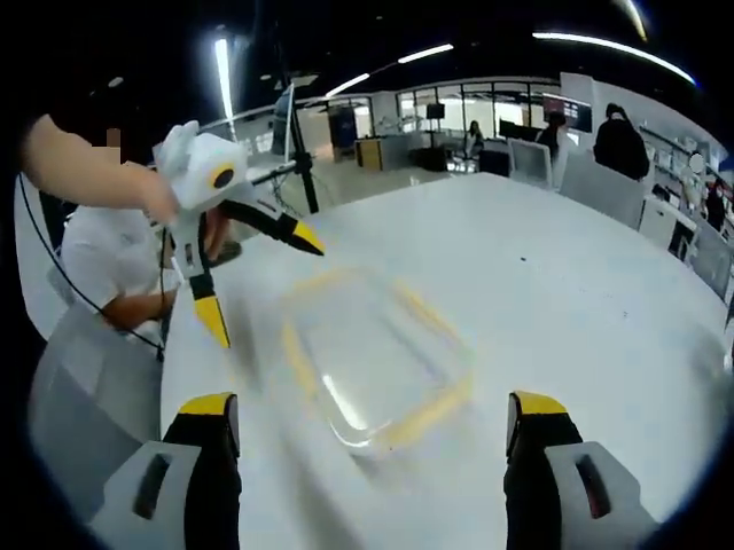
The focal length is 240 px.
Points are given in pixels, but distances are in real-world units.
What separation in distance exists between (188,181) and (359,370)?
9.75 inches

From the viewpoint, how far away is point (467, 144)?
4.18 m

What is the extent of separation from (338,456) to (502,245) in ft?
1.42

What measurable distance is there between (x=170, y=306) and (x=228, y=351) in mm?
240

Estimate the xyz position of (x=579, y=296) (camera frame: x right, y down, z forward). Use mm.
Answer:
(325, 21, 275)

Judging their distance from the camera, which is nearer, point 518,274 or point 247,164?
point 247,164

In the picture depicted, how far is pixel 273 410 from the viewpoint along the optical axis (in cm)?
20.7

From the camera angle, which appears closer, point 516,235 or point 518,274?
point 518,274

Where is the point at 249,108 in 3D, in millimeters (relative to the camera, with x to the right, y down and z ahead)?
(-2651, -3798, 3780)

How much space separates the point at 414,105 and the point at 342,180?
292.7 cm

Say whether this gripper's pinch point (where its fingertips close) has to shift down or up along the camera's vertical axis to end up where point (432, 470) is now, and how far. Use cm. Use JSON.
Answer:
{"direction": "down", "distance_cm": 9.7}

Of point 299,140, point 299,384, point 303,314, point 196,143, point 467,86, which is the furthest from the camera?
point 467,86

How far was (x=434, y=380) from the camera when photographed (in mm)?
221

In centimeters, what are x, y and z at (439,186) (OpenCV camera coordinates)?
(24.1, -33.9, 78.6)

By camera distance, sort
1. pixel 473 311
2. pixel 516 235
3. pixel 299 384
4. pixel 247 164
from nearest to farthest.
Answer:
pixel 247 164, pixel 299 384, pixel 473 311, pixel 516 235

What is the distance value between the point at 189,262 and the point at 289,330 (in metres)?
0.16

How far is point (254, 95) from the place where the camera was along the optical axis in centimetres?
363.7

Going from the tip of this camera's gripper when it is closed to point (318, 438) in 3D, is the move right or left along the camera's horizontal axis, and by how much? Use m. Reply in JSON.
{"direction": "left", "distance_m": 0.059}

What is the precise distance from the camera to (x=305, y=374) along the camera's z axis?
0.24m

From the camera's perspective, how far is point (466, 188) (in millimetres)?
748

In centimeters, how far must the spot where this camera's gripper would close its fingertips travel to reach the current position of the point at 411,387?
10.6

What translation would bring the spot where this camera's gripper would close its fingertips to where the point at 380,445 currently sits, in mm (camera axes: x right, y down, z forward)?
(-4, 84, 47)

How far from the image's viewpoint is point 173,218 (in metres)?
0.17

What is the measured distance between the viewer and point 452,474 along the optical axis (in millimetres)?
142

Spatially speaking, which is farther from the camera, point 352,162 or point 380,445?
point 352,162

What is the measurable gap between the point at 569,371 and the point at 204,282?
38.2 centimetres

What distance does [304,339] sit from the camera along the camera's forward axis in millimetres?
284
